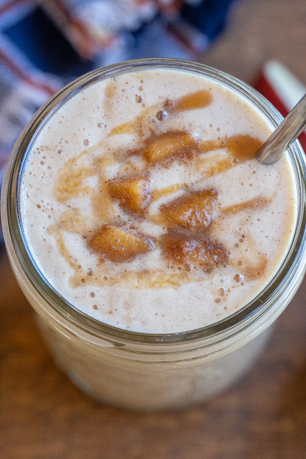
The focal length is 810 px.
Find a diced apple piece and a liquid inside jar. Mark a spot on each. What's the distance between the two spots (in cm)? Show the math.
Diced apple piece: pixel (120, 243), depth ≈ 21.1 cm
Liquid inside jar: pixel (157, 202), depth ≈ 21.8 cm
Difference in the image plane ≈ 1.5 cm
Depth difference = 21.8 − 21.1 = 0.7 cm
Distance = √(difference in the image plane² + depth difference²) = √(1.5² + 0.7²) = 1.7 cm
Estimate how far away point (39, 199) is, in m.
0.219
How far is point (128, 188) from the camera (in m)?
0.216
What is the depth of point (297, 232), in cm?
21.7
